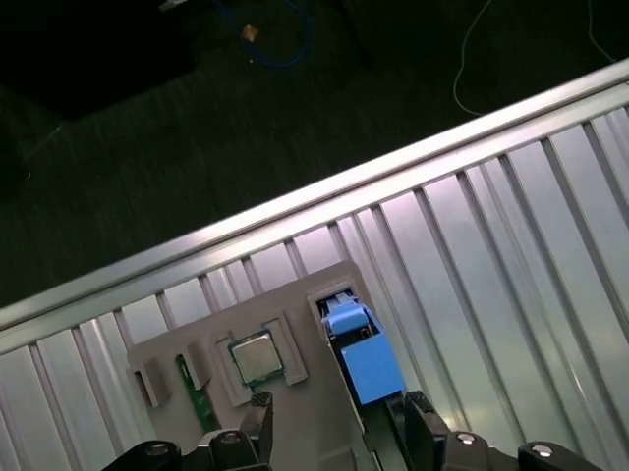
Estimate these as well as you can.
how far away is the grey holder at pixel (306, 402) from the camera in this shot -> That's 31.7 cm.
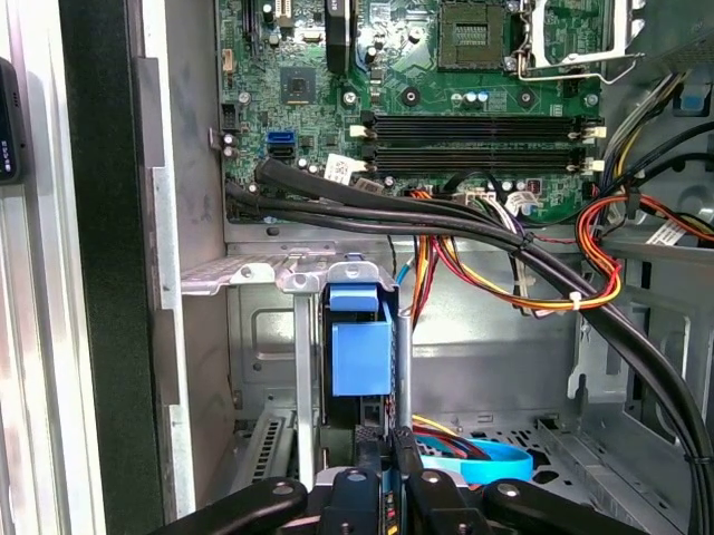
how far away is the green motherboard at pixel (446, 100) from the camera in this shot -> That's 28.5 cm.
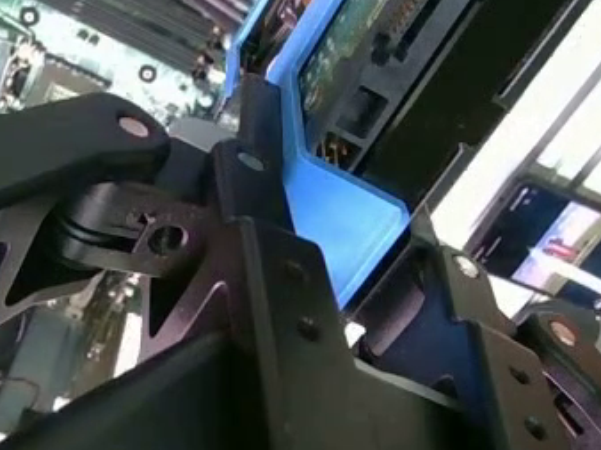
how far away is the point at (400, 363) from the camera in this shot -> That's 12.0 cm.
